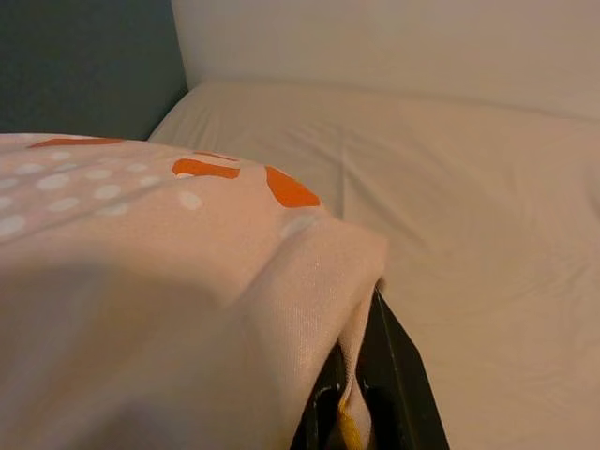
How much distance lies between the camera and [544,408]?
0.365 metres

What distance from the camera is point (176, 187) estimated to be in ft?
0.349

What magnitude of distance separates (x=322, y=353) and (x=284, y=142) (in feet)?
2.139

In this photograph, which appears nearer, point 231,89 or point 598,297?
point 598,297

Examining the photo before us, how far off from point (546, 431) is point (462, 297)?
5.95 inches

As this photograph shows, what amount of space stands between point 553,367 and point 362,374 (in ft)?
1.415

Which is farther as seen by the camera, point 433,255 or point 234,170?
point 433,255

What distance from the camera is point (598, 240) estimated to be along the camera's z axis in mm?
534

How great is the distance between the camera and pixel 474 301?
0.452m

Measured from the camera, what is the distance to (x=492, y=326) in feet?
1.402

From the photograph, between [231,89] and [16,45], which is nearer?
[16,45]

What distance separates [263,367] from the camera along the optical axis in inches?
2.60

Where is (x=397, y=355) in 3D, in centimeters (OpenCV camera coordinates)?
(1.7, 2.5, 6.9)

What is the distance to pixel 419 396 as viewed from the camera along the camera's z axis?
65 millimetres

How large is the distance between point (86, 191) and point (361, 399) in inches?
3.86

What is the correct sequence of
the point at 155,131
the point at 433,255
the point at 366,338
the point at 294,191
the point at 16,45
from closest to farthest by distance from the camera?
the point at 366,338
the point at 294,191
the point at 16,45
the point at 433,255
the point at 155,131

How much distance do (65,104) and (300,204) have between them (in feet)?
1.591

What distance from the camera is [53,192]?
11.4cm

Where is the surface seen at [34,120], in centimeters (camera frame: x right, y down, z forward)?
(-30.1, -11.2, 42.1)

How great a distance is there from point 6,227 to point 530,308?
0.501m

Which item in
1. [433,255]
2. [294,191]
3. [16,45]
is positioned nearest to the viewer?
[294,191]

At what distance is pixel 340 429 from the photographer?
6.3 cm

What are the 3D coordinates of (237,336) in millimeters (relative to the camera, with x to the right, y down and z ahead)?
(-12, 22, 70)
